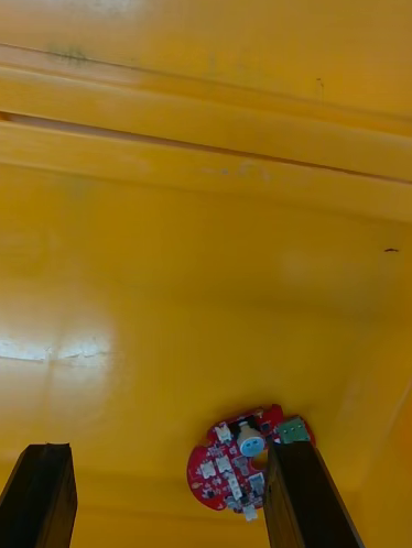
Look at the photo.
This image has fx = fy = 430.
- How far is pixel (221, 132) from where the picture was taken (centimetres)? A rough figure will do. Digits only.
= 15
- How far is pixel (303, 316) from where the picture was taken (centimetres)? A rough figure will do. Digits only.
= 27
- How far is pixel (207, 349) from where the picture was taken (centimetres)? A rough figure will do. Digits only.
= 27
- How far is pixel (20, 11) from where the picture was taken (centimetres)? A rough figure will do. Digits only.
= 18
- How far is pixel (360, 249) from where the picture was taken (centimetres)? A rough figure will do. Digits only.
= 25
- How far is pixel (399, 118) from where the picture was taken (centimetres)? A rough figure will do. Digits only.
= 22
